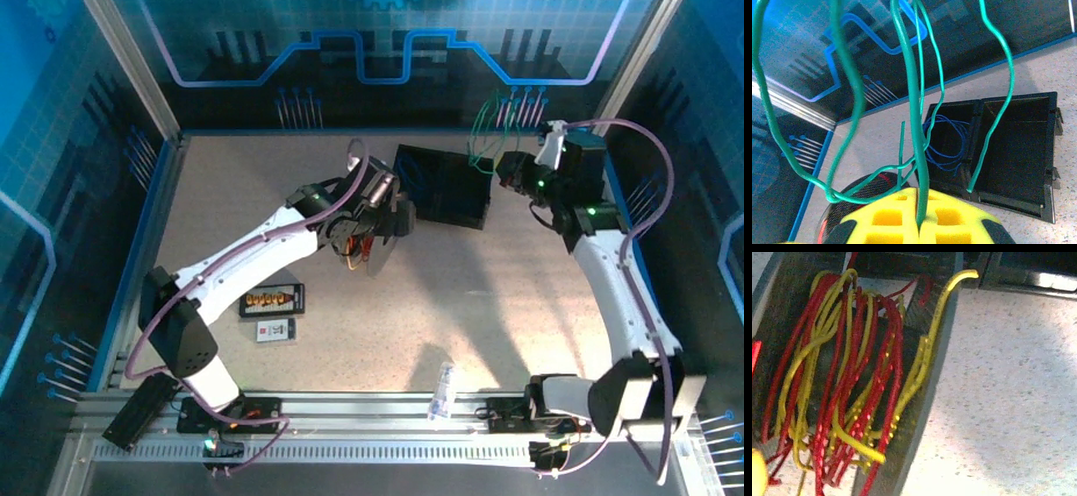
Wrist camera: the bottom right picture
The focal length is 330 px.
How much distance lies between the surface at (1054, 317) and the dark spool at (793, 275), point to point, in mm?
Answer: 306 mm
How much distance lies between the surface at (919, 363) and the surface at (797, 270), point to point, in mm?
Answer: 62 mm
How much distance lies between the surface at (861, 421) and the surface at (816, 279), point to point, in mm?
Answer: 74 mm
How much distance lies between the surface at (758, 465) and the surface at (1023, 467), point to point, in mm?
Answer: 286 mm
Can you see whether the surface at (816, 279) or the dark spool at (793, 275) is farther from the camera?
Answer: the surface at (816, 279)
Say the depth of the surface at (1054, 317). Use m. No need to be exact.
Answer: 0.35 m
